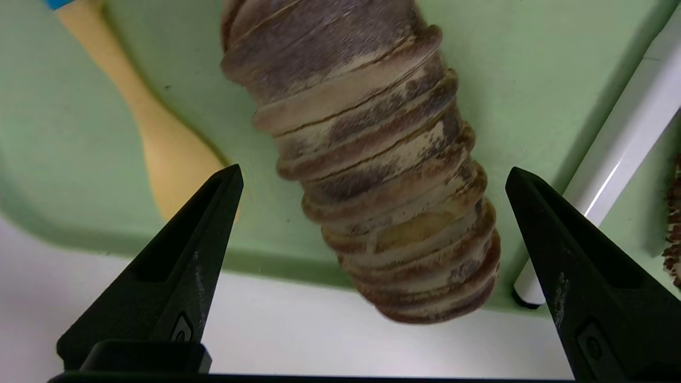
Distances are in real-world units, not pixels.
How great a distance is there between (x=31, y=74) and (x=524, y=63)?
0.200 meters

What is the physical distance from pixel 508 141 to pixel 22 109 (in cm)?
21.1

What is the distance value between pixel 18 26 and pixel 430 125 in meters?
0.164

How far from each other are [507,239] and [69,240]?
0.734 ft

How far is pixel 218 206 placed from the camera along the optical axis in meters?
0.103

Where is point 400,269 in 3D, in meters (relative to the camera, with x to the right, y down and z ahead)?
(0.020, 0.026, 0.123)

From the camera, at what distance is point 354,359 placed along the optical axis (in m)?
0.210

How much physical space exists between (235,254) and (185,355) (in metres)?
0.121

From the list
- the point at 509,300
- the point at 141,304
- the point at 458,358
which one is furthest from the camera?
the point at 458,358

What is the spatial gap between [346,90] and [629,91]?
0.112 meters

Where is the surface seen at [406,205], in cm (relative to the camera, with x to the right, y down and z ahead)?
(2.0, 0.3, 11.1)

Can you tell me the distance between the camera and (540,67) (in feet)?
0.432

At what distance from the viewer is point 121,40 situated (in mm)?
138

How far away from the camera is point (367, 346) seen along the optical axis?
205mm

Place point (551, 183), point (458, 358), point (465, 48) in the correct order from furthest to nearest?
point (458, 358) → point (551, 183) → point (465, 48)

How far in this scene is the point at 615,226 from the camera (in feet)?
0.528

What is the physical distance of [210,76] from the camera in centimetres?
14.0

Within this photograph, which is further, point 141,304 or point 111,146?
point 111,146

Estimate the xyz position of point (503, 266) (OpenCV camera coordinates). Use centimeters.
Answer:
(8.1, 3.6, 17.4)

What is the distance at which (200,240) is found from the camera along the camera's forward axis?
0.089 metres

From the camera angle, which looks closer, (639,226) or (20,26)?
(20,26)

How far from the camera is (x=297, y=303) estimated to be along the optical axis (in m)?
0.192

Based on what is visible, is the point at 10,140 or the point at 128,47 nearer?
the point at 128,47
